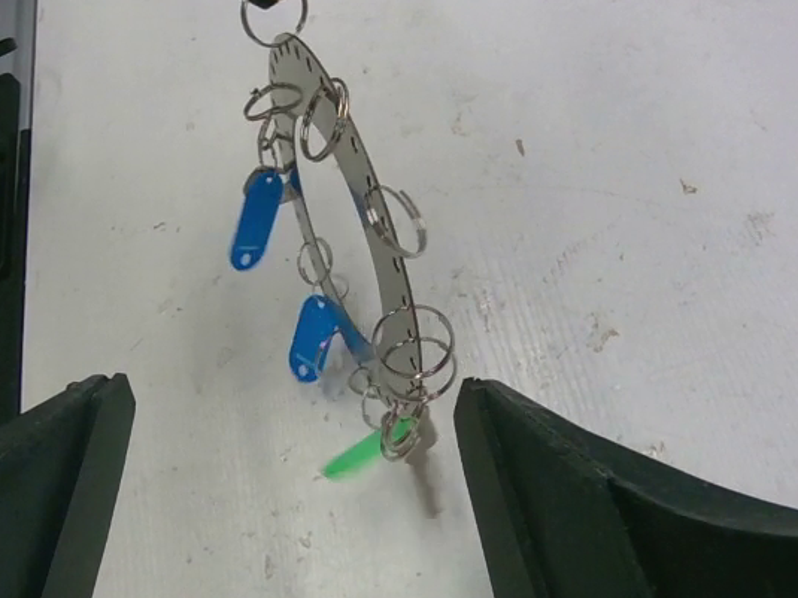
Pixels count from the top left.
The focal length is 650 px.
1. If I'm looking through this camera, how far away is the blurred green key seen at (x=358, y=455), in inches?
13.4 inches
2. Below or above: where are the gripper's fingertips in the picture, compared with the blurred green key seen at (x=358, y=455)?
above
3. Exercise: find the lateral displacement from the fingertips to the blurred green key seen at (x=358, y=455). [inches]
1.3 inches to the right
